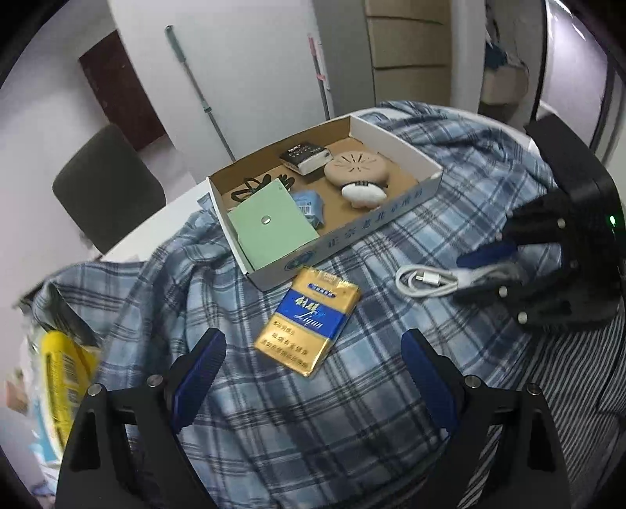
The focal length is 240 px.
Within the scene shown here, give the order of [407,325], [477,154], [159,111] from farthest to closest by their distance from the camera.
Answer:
[159,111]
[477,154]
[407,325]

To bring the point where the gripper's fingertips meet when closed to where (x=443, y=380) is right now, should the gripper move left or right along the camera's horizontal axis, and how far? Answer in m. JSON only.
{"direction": "right", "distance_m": 0.047}

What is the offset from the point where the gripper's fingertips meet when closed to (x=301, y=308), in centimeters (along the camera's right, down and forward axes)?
(-0.9, 0.2, 6.6)

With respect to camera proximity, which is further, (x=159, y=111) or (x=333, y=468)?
(x=159, y=111)

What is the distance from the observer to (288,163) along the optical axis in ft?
0.99

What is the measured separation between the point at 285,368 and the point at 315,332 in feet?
0.14

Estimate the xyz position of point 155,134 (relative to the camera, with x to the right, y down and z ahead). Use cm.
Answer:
(-232.8, -192.5, 261.0)

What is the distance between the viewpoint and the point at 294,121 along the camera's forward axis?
127.2 cm

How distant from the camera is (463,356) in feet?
0.54

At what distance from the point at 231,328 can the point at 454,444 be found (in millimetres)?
199

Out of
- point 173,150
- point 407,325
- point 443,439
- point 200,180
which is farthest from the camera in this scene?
point 173,150

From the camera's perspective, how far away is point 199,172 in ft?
4.11

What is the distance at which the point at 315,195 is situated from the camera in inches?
10.13

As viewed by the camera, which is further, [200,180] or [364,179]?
[200,180]

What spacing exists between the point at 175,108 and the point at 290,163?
44.03 inches

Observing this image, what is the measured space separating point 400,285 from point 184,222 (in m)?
0.31

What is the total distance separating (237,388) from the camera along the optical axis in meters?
0.18

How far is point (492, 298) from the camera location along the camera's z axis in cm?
14.6

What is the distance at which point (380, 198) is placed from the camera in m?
0.24

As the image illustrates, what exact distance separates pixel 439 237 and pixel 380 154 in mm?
164

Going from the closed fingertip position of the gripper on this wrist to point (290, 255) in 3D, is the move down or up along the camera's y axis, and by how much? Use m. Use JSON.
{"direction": "up", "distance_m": 0.042}

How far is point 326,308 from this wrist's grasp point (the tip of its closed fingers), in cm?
6.4

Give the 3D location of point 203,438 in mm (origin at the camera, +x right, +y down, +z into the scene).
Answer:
(-89, 141, 143)

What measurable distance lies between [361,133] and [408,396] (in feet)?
1.15

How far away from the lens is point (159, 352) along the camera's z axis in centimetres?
18.9

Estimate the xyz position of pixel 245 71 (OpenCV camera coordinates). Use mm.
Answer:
(-348, -999, 911)

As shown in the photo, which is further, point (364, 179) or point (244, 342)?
point (364, 179)
